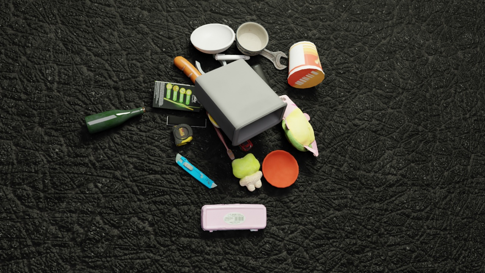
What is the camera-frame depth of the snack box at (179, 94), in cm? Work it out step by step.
Edge pixels: (153, 100), (200, 105)
Real size parallel to the image plane ≈ 15.4 cm
Size in pixels = sqrt((200 - 153)^2 + (105 - 100)^2) = 47 px
Focal length ≈ 350 px
Distance = focal length * real size / size in pixels = 350 * 15.4 / 47 = 114.7 cm
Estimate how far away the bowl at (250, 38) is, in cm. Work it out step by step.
Edge pixels: (251, 21), (251, 56)
Real size parallel to the image plane ≈ 11.9 cm
Size in pixels = 56 - 21 = 35 px
Distance = focal length * real size / size in pixels = 350 * 11.9 / 35 = 119.0 cm
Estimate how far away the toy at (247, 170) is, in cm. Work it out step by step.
Edge pixels: (239, 158), (253, 191)
Real size parallel to the image plane ≈ 11.3 cm
Size in pixels = sqrt((253 - 239)^2 + (191 - 158)^2) = 36 px
Distance = focal length * real size / size in pixels = 350 * 11.3 / 36 = 109.9 cm
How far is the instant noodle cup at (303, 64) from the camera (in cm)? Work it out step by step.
Edge pixels: (305, 41), (305, 88)
Real size parallel to the image plane ≈ 16.5 cm
Size in pixels = 88 - 41 = 47 px
Distance = focal length * real size / size in pixels = 350 * 16.5 / 47 = 122.9 cm
